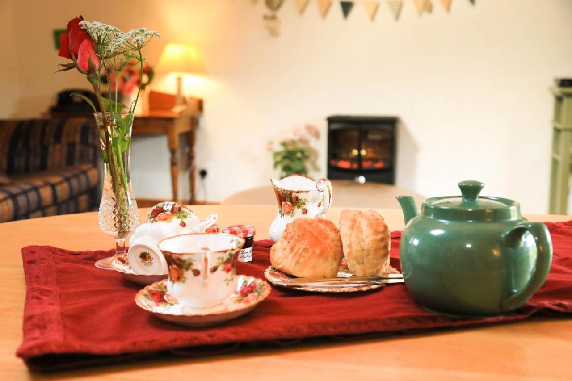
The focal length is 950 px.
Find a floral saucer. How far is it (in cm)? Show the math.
Pixel: (206, 315)
Edge pixels: (137, 305), (265, 298)
Size in pixels = sqrt((265 - 137)**2 + (305 - 298)**2) = 128 px
Actual size ~ 14.0 cm
Depth = focal length * actual size / size in pixels = 950 * 14.0 / 128 = 103.9 cm
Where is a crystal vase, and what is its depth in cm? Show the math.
Pixel: (116, 181)
Edge pixels: (110, 268), (115, 112)
Size in pixels = sqrt((115 - 110)**2 + (268 - 112)**2) = 156 px
Actual size ~ 20.4 cm
Depth = focal length * actual size / size in pixels = 950 * 20.4 / 156 = 124.2 cm
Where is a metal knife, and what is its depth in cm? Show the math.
Pixel: (340, 282)
Edge pixels: (274, 283), (402, 278)
Size in pixels = sqrt((402 - 274)**2 + (283 - 278)**2) = 128 px
Actual size ~ 15.1 cm
Depth = focal length * actual size / size in pixels = 950 * 15.1 / 128 = 112.1 cm
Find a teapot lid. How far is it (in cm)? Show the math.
Pixel: (471, 205)
Edge pixels: (422, 205), (519, 207)
Size in pixels = sqrt((519 - 422)**2 + (207 - 205)**2) = 97 px
Actual size ~ 10.5 cm
Depth = focal length * actual size / size in pixels = 950 * 10.5 / 97 = 102.8 cm
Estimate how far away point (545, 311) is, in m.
1.056
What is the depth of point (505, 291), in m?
1.007
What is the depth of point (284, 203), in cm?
130.2
